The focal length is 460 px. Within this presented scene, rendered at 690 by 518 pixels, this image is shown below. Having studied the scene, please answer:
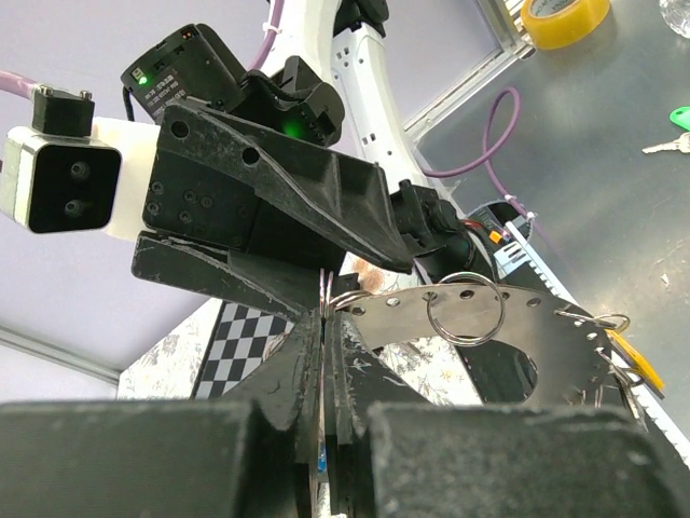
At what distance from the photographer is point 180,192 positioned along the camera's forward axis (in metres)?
0.208

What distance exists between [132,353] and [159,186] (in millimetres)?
923

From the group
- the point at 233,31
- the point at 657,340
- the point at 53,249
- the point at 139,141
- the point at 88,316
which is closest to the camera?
the point at 139,141

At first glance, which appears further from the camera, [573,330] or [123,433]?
[573,330]

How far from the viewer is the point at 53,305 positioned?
0.884m

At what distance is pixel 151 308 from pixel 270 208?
2.728 feet

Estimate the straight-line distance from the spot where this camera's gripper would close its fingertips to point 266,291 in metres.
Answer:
0.053

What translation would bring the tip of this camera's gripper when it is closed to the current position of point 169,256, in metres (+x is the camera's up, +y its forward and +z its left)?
(0.022, 0.060, 0.075)

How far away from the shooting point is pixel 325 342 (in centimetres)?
11.4

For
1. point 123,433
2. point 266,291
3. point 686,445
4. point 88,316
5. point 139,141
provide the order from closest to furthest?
point 123,433 → point 266,291 → point 139,141 → point 686,445 → point 88,316

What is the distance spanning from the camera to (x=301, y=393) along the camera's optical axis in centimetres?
8.1

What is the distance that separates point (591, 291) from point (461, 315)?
388 millimetres

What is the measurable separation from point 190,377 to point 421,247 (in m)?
0.556

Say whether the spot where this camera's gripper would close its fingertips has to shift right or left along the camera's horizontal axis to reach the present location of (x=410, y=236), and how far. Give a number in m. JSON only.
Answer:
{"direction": "right", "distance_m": 0.073}

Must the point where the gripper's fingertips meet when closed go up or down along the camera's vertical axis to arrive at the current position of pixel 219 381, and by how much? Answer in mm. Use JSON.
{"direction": "down", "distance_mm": 179}

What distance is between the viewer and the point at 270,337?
0.717 meters

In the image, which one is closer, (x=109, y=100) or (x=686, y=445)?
(x=686, y=445)

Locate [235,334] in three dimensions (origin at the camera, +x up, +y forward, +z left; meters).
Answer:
(-0.127, 0.781, 0.186)

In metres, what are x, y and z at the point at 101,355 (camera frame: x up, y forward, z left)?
(-0.212, 1.001, 0.535)

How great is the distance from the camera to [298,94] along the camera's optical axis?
1.081ft

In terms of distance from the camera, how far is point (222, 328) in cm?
81.7

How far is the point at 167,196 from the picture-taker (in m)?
0.209

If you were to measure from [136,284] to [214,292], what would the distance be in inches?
30.48

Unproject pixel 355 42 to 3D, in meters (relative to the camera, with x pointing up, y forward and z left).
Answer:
(0.235, 0.505, -0.011)

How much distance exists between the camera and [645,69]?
0.559 m

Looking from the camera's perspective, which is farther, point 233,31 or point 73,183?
point 233,31

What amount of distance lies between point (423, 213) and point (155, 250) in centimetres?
31.6
